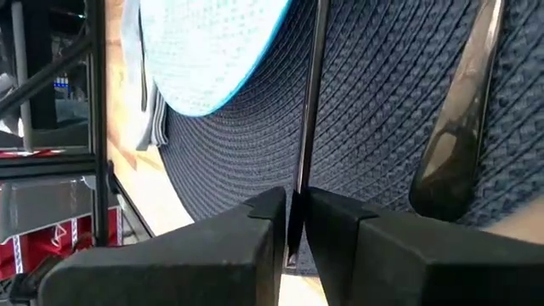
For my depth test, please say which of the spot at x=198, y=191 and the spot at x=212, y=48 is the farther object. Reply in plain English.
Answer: My answer is the spot at x=198, y=191.
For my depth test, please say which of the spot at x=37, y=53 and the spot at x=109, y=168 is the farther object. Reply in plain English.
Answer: My answer is the spot at x=37, y=53.
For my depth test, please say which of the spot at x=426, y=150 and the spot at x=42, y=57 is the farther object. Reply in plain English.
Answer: My answer is the spot at x=42, y=57.
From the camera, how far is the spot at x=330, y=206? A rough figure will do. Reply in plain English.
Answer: The camera is 8 cm from the spot at x=330, y=206.
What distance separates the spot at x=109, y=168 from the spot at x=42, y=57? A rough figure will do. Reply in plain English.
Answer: approx 50 cm
